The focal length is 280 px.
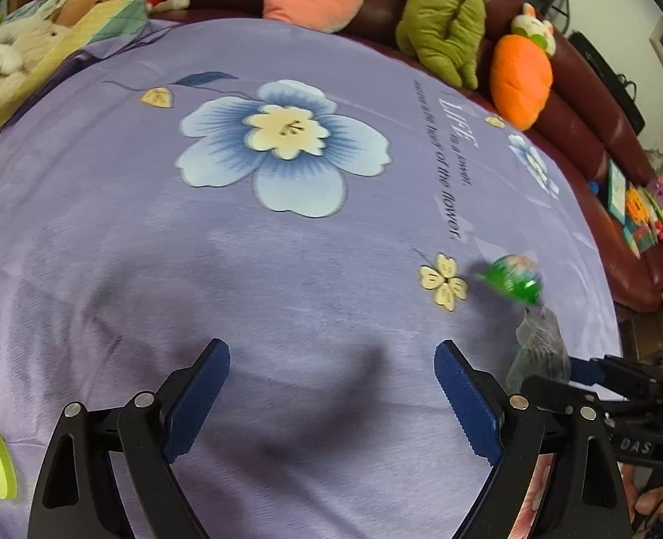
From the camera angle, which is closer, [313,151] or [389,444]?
[389,444]

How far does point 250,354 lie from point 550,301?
0.273 metres

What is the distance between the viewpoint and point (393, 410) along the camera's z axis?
0.131m

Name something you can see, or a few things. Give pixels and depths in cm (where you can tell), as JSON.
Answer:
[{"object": "crumpled wrapper", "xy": [539, 346], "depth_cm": 13.0}, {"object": "dark red sofa", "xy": [579, 124]}, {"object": "egg capsule", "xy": [516, 279], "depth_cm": 15.4}, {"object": "orange carrot", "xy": [521, 82], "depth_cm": 54.9}]

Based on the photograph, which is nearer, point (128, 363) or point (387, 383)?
point (128, 363)

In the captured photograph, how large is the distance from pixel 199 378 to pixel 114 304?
0.249 ft

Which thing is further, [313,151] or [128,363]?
[313,151]

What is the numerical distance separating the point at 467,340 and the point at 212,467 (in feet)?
0.535

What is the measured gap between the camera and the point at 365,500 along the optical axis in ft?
0.342

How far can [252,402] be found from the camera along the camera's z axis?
11.4cm

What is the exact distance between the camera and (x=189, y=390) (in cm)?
7.5

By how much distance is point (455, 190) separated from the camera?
23.0 centimetres

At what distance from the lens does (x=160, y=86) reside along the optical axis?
7.62 inches

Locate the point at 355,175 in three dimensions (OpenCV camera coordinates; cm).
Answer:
(1.7, -6.9, 19.7)

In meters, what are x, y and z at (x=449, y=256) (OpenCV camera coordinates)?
(0.086, -0.010, 0.191)

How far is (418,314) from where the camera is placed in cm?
16.1

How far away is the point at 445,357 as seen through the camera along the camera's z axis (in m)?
0.101

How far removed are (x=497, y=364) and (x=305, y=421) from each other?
0.136m
